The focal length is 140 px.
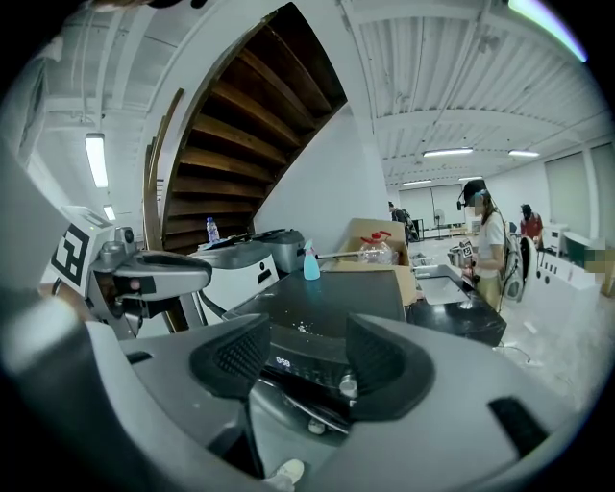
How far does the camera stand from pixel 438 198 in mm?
4582

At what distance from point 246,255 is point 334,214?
1178 millimetres

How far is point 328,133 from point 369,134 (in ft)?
2.409

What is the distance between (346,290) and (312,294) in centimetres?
13.7

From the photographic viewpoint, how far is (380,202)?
169.3 centimetres

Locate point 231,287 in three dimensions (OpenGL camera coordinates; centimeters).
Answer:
(-40.0, -24.1, -69.9)

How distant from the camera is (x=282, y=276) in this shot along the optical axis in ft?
4.452

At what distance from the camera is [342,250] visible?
4.111 feet

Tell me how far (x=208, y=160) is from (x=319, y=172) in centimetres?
117.7

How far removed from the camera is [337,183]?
1589mm

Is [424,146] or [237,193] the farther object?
[424,146]

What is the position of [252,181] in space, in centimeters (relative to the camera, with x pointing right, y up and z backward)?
(-68.0, 76.5, -167.1)

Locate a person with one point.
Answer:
(486, 246)

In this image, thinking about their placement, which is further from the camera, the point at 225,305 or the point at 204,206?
the point at 204,206

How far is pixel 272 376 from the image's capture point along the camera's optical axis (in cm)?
34.3

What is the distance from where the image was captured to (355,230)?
1.514 meters

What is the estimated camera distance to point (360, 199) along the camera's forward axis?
155.5 cm

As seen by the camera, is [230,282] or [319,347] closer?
[319,347]
